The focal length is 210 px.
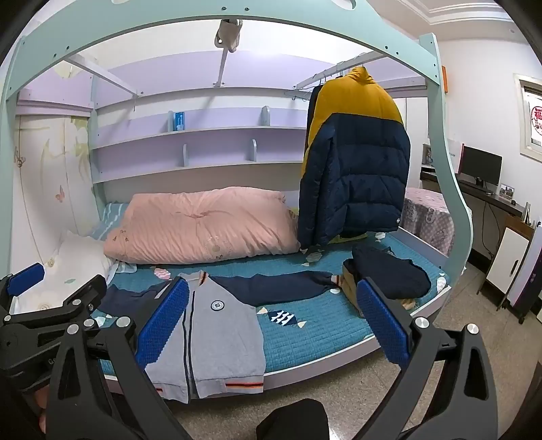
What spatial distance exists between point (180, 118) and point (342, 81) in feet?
3.27

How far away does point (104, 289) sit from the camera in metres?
0.12

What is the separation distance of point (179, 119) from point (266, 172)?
2.352ft

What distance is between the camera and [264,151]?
141.7 cm

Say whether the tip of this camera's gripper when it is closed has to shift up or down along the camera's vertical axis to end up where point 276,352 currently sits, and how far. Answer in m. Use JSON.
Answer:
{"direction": "down", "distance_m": 0.347}

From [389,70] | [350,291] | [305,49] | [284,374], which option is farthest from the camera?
[305,49]

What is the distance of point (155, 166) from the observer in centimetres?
124.9

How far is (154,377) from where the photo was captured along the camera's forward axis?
1.322 feet

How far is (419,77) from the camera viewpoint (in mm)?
676

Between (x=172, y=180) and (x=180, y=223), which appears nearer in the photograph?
(x=180, y=223)

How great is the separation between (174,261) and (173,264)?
0.04m

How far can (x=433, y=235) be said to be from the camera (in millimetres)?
922

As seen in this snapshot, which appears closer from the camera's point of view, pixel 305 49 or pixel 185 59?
pixel 185 59

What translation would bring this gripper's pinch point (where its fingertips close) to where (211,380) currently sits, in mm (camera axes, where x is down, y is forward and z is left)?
(400, 309, 161)

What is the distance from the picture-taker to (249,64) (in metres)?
1.16

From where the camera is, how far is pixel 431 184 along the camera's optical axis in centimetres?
168.8

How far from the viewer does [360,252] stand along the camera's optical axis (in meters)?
0.73

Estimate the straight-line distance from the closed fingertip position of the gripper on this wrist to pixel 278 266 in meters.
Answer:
0.84

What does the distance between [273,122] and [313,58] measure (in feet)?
2.19

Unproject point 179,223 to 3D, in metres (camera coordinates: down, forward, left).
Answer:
(0.004, 0.916, 0.425)

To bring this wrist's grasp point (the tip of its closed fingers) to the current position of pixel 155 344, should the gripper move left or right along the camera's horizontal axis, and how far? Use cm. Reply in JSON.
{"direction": "left", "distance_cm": 5.2}

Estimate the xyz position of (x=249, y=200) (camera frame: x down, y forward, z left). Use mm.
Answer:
(-110, 1056, 106)

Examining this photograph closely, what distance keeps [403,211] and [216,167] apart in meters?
1.24

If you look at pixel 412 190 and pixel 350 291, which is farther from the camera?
pixel 412 190

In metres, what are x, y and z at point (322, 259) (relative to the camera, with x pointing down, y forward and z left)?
(0.183, 0.992, -0.259)

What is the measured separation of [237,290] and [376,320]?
76.4 cm

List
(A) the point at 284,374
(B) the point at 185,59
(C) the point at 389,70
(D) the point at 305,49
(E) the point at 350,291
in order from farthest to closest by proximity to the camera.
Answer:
1. (D) the point at 305,49
2. (B) the point at 185,59
3. (C) the point at 389,70
4. (E) the point at 350,291
5. (A) the point at 284,374
